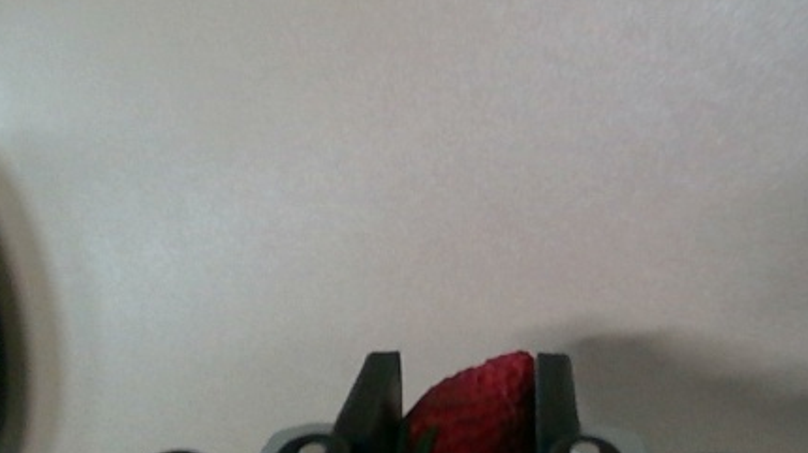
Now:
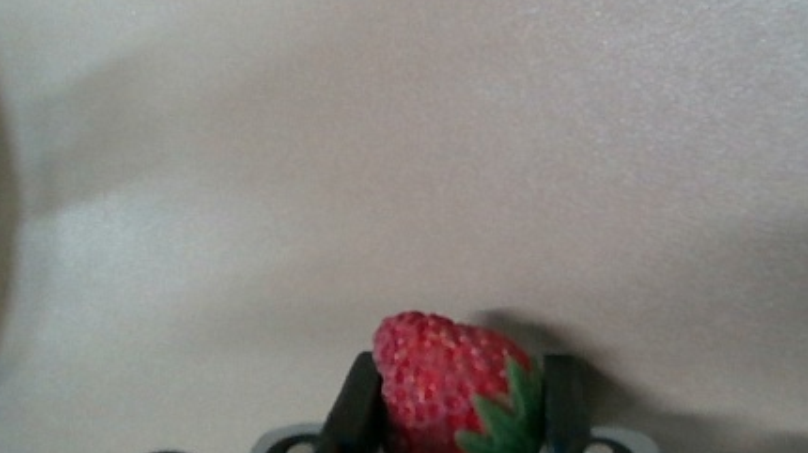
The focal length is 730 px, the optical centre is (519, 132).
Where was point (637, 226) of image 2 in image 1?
[584, 303]
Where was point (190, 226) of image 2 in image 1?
[222, 330]
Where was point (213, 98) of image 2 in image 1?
[230, 222]
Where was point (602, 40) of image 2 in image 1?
[539, 162]
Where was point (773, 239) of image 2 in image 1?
[682, 305]
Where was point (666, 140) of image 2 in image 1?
[596, 235]
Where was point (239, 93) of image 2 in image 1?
[253, 216]
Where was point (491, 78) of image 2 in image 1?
[458, 195]
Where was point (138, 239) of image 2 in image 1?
[176, 345]
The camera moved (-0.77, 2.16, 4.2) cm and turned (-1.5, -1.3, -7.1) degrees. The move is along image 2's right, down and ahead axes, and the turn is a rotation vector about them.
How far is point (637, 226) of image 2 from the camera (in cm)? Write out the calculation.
Same point in image 1: (584, 303)
Lens distortion: small
Without the rotation = (584, 303) rotated by (1.5, 1.3, 7.1) degrees = (580, 291)
Parallax in y = 291 - 226 = 65 px
Pixels from centre = 291 - 132 = 159 px
Depth = (focal length × move down - pixels from centre × move ahead) / parallax = (730 × 2.16 - 159 × 4.2) / 65 = (1576.8 - 667.8) / 65 = 909 / 65 = 14.0 cm
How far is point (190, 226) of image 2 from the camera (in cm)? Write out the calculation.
Same point in image 1: (222, 330)
Lens distortion: small
Without the rotation = (222, 330) rotated by (1.5, 1.3, 7.1) degrees = (222, 271)
Parallax in y = 271 - 226 = 45 px
Pixels from centre = 271 - 132 = 139 px
Depth = (focal length × move down - pixels from centre × move ahead) / parallax = (730 × 2.16 - 139 × 4.2) / 45 = (1576.8 - 583.8) / 45 = 993 / 45 = 22.1 cm
